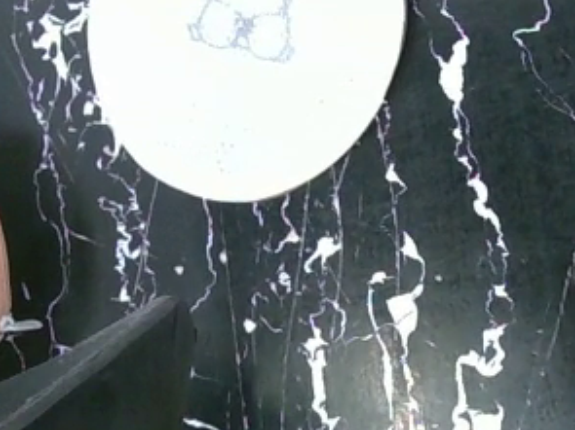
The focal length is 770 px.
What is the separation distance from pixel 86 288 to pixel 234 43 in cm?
15.4

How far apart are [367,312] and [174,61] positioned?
0.157 metres

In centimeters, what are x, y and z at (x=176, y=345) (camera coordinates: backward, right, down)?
(-14.5, -2.0, 2.4)

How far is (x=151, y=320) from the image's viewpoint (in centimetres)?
14.0

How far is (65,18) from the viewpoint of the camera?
440 millimetres

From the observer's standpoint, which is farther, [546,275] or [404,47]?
[404,47]

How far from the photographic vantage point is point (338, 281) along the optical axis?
1.168ft

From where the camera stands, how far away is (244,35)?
378 mm

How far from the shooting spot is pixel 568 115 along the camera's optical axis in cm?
30.8

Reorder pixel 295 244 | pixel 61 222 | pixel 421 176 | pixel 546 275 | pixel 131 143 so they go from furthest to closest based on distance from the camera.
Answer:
1. pixel 61 222
2. pixel 131 143
3. pixel 295 244
4. pixel 421 176
5. pixel 546 275

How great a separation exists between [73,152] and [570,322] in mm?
276

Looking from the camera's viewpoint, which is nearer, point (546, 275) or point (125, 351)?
point (125, 351)

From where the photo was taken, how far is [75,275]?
430mm

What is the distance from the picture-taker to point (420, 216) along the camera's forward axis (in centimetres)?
33.8

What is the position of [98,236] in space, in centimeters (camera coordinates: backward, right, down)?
(-42.3, -9.8, 1.2)

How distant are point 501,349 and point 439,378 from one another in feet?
0.103

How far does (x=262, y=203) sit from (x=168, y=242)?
0.057 meters

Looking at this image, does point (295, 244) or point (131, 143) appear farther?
point (131, 143)

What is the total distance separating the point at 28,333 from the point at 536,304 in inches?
11.08

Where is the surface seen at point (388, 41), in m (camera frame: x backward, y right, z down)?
(-0.339, 0.045, -0.077)

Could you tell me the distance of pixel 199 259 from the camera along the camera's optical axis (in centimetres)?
39.3

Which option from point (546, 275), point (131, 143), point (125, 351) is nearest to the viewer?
point (125, 351)

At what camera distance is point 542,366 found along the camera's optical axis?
309 mm
